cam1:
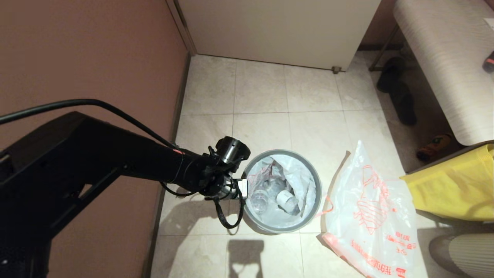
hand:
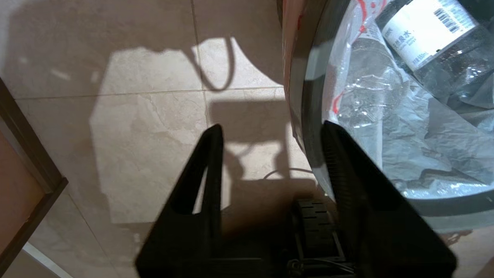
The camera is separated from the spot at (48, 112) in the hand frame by 45.5 centimeters.
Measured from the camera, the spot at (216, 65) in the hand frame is 43.4 centimeters away.
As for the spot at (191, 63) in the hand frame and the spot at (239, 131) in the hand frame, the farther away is the spot at (239, 131) in the hand frame.
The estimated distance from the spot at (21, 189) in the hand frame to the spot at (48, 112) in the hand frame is 13.2 centimeters.
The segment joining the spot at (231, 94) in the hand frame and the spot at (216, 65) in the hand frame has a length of 5.4 centimeters.
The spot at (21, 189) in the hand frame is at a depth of 44.0 centimeters.
